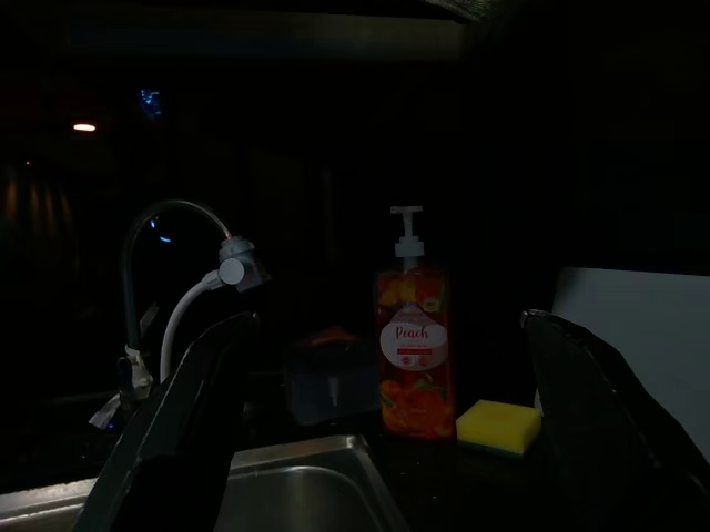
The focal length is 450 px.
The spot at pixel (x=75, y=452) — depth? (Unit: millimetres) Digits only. 523
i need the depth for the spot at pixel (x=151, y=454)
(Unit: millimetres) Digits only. 62
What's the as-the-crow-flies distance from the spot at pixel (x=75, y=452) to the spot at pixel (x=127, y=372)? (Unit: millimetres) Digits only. 118
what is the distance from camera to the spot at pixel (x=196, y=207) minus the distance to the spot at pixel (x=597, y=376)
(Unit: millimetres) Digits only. 419
